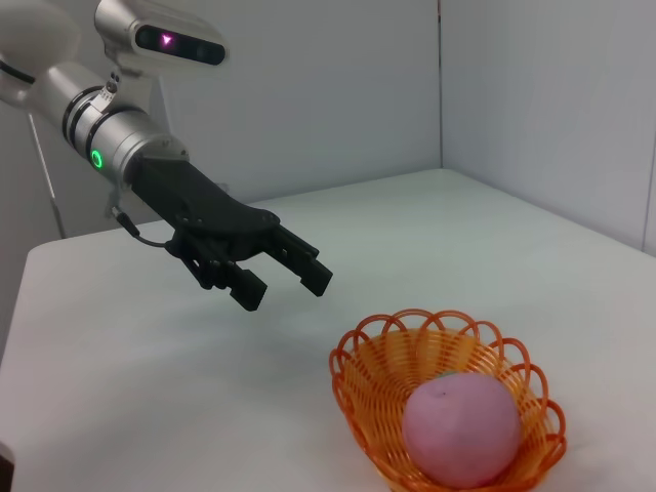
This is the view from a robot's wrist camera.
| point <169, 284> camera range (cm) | 63.7 |
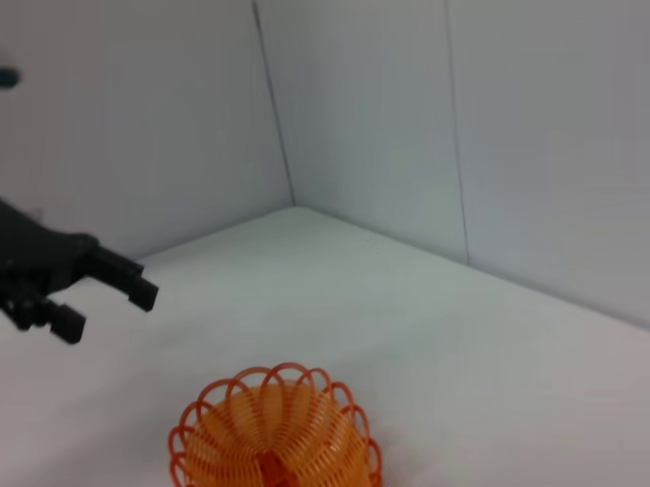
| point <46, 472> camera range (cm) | 46.4 |
